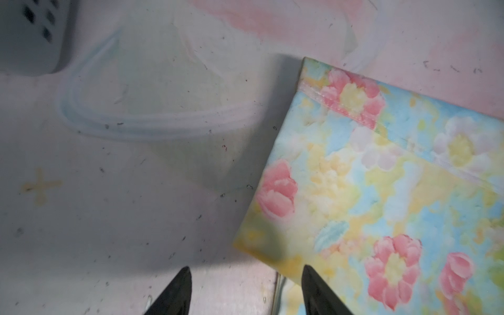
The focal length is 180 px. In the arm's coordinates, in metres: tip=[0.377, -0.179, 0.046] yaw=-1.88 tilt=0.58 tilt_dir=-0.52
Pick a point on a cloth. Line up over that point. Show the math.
Cloth: at (378, 199)
Where the gripper would land: (237, 249)
Error right in the image ≈ 0.098 m
Error up in the image ≈ 0.035 m
Image right, in the arm's axes = (cos(yaw), sin(yaw)) = (cos(-1.88), sin(-1.88)) = (-0.304, -0.953)
Image up, in the arm's axes = (-sin(yaw), cos(yaw)) = (0.953, -0.304)
Move = error right · image right + error up · image up = 0.098 · (-0.304, -0.953) + 0.035 · (0.953, -0.304) = (0.004, -0.104) m
Target = tip + move = (0.377, -0.179) + (0.004, -0.104) = (0.381, -0.283) m
Distance to move = √(0.004² + (-0.104)²) = 0.104 m
Lined up to begin with (within 0.02 m)? 0.104 ≥ 0.02, so no
